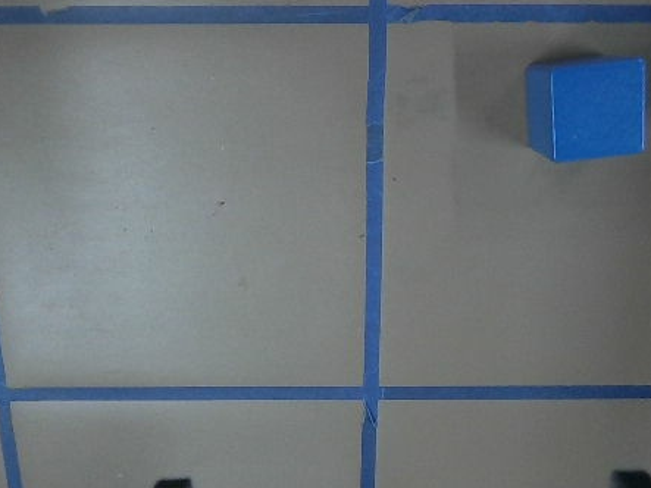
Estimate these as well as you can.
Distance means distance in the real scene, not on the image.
- How far would I have to move to get from point (337, 299) to point (562, 332) in a straight line?
- Roughly 0.147 m.
- Where along the depth axis is point (337, 299), counting from the camera?
- Roughly 0.434 m.
- How far apart, point to point, are point (351, 372) and point (218, 318)?
- Roughly 0.094 m.
